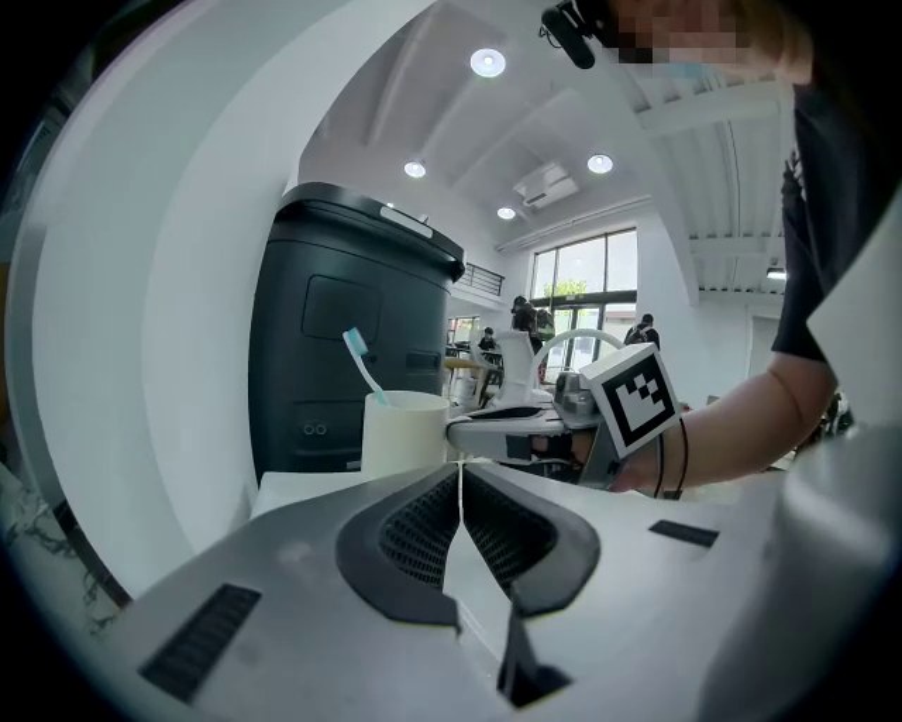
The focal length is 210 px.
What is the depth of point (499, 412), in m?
0.221
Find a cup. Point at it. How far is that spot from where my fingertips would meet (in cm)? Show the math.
Where the fingertips would meet: pixel (469, 457), depth ≈ 11.0 cm
Cup: pixel (405, 432), depth ≈ 16.8 cm
Ahead = object depth − fingertip depth = 16.8 − 11.0 = 5.8 cm
Right of the fingertips ≈ -4.9 cm
Down from the fingertips ≈ 0.6 cm
Straight-line distance = √(ahead² + right² + down²) = √(5.8² + (-4.9)² + 0.6²) = 7.6 cm
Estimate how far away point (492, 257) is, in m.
6.470
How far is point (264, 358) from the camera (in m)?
0.324
